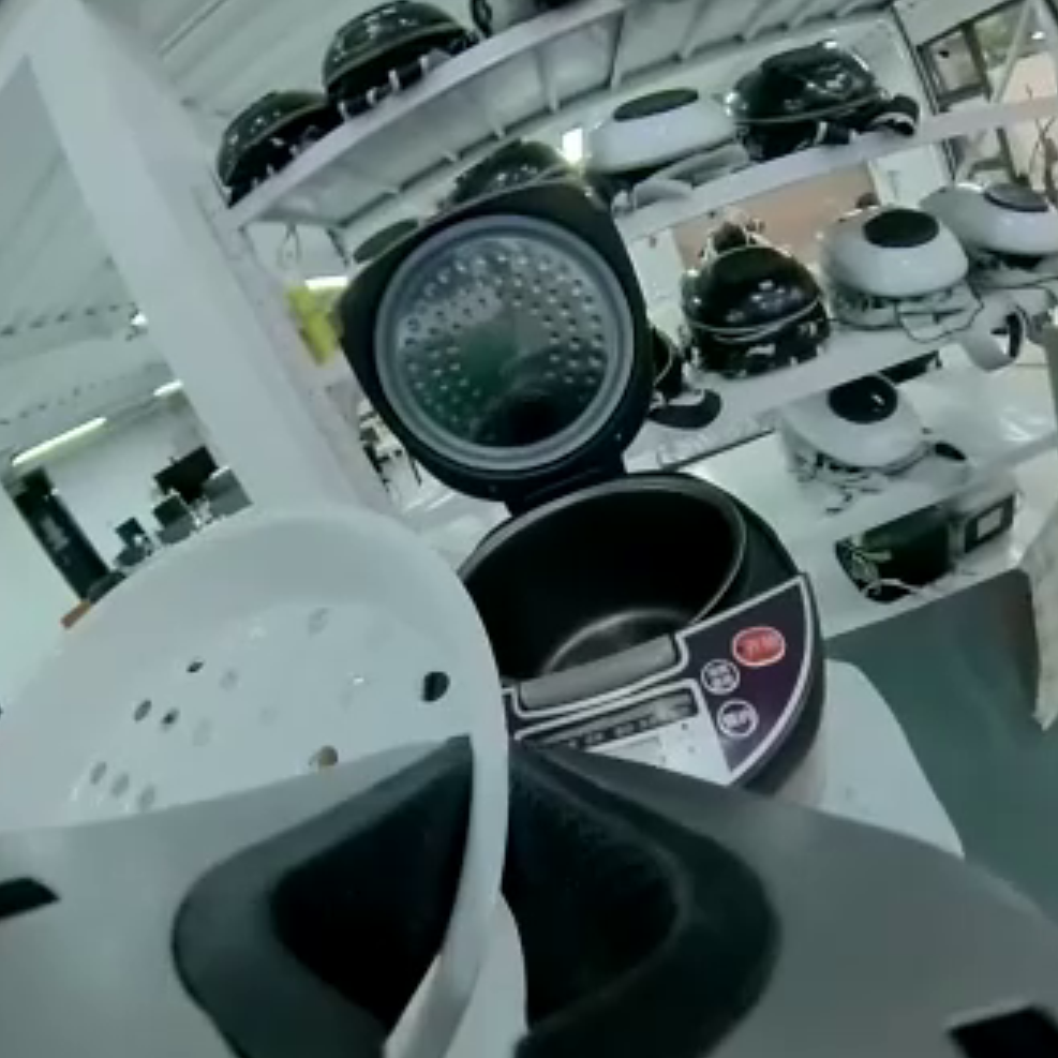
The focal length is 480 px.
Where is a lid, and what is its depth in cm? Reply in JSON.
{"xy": [493, 339], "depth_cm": 43.1}
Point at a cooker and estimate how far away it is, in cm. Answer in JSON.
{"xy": [651, 622], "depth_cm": 46.5}
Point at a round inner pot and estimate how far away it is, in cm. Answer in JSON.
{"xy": [609, 570], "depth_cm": 46.5}
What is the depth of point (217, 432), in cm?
107.2
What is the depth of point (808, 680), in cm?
18.2
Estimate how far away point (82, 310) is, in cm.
284.4
